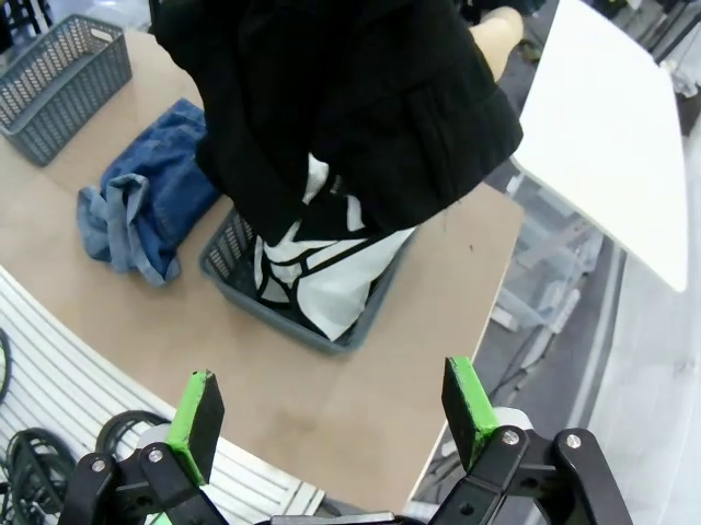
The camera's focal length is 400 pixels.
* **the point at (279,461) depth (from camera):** 50.6 cm
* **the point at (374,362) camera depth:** 57.4 cm
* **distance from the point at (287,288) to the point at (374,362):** 16.6 cm
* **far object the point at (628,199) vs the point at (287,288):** The point at (628,199)
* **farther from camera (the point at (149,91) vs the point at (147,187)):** The point at (149,91)
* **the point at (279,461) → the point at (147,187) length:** 42.9 cm
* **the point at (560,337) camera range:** 162.4 cm
